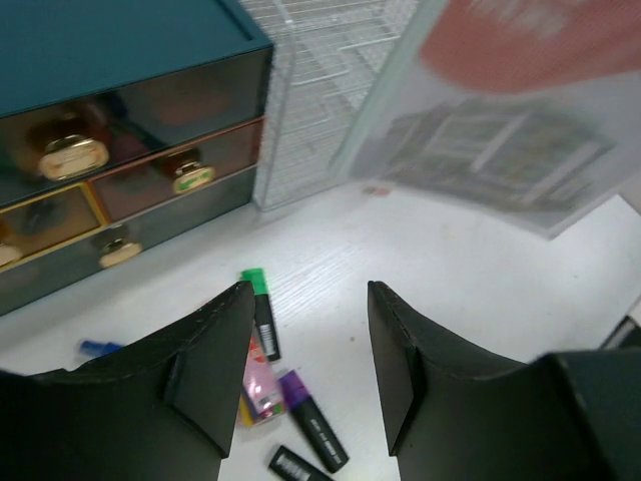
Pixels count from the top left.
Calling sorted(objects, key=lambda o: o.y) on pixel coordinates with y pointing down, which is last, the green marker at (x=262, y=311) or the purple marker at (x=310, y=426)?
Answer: the purple marker
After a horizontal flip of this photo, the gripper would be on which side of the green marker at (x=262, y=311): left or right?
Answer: left
